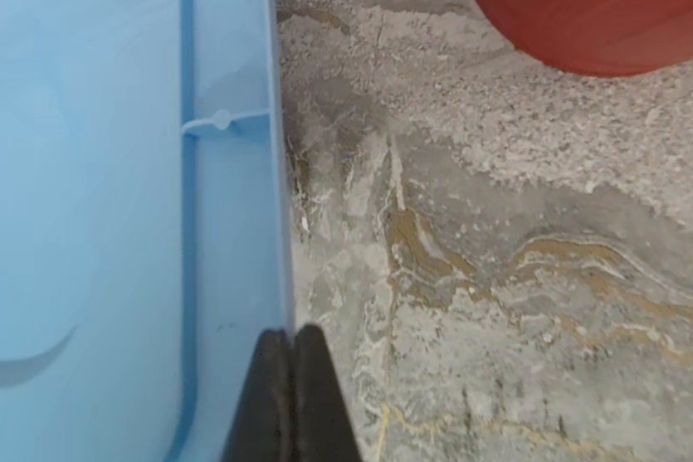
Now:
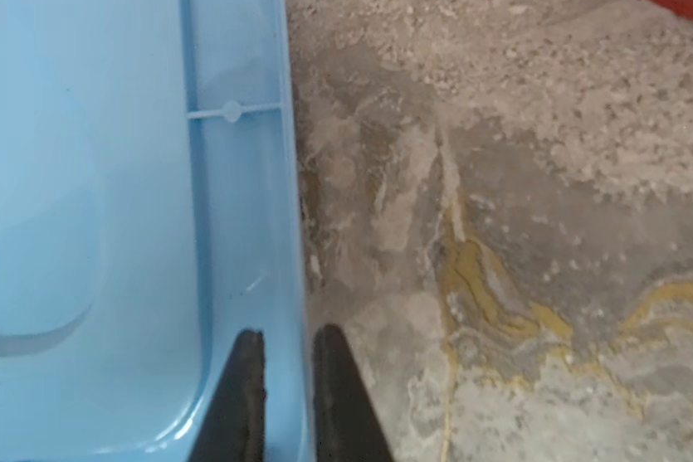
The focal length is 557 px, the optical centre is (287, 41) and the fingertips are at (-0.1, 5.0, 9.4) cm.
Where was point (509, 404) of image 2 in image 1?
[431, 320]
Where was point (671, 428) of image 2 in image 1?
[538, 338]
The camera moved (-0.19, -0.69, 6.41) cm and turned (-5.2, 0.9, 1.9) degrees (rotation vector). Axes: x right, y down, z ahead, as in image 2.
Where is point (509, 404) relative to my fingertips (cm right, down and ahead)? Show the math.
Match in image 1: (431, 320)
Lens distortion: small
With the camera's turn undone = (431, 320) rotated by (5.2, -0.9, -1.9) degrees = (424, 254)
Parallax in y = 254 - 404 = -150 px
Pixels from centre = 254 - 41 = 213 px
Depth = (focal length · move down - pixels from centre · move ahead) / parallax = (557 · (-0.69) - 213 · 6.41) / (-150) = (-384.33 - 1365.33) / (-150) = -1749.66 / (-150) = 11.7 cm
Right of the camera ≈ 4.7 cm
Down from the camera ≈ 7.2 cm
Offset = (right, down, depth) - fingertips = (4.7, 7.2, 11.7) - (-0.1, 5.0, 9.4) = (4.8, 2.2, 2.3) cm
Between the fingers? no
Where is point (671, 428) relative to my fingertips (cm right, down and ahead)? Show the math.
Match in image 1: (538, 338)
Lens distortion: small
With the camera's turn undone = (538, 338) rotated by (5.2, -0.9, -1.9) degrees = (526, 266)
Parallax in y = 266 - 428 = -162 px
Pixels from centre = 266 - 41 = 225 px
Depth = (focal length · move down - pixels from centre · move ahead) / parallax = (557 · (-0.69) - 225 · 6.41) / (-162) = (-384.33 - 1442.25) / (-162) = -1826.58 / (-162) = 11.3 cm
Right of the camera ≈ 7.9 cm
Down from the camera ≈ 7.4 cm
Offset = (right, down, depth) - fingertips = (7.9, 7.4, 11.3) - (-0.1, 5.0, 9.4) = (8.0, 2.4, 1.9) cm
Between the fingers? no
